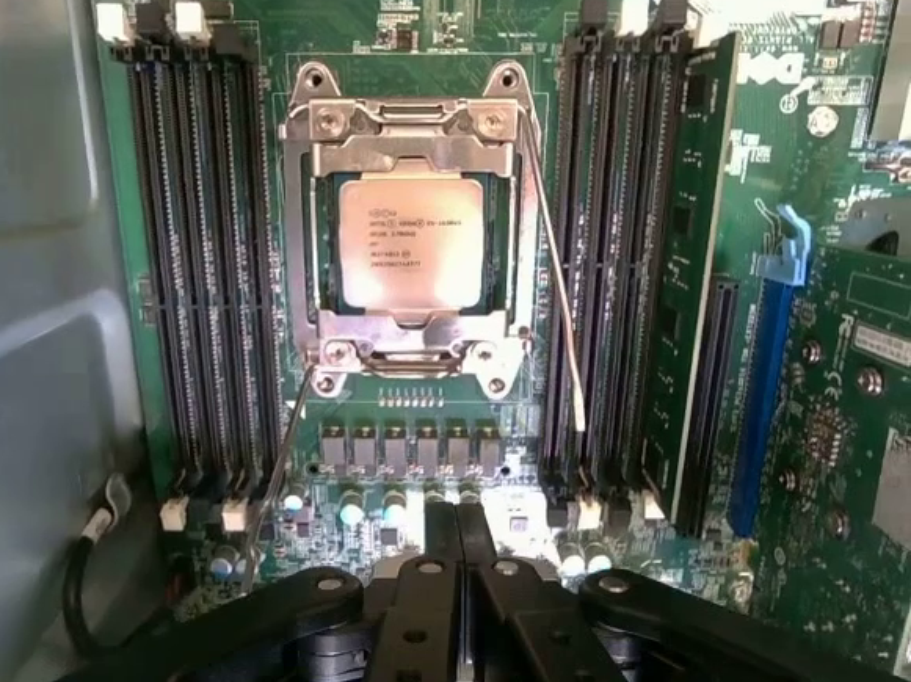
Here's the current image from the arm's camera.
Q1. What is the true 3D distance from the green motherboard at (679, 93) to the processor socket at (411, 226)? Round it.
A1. 8 centimetres

